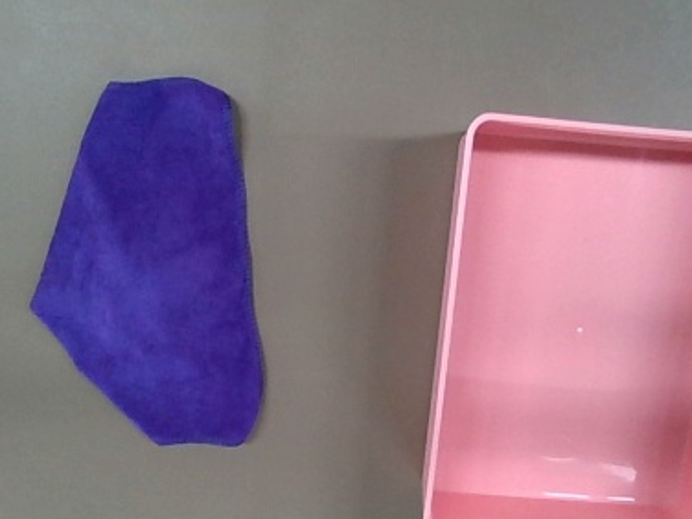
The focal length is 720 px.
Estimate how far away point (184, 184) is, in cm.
54.4
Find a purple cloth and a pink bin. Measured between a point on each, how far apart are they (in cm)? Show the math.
Purple cloth: at (142, 293), depth: about 56.1 cm
Pink bin: at (634, 267), depth: about 55.8 cm
Difference across the image: about 38.7 cm
Depth difference = 56.1 - 55.8 = 0.3 cm
Straight-line distance = sqrt(difference across the image^2 + depth difference^2) = sqrt(38.7^2 + 0.3^2) = 38.7 cm
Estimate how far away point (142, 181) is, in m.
0.542
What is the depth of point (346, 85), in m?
0.528
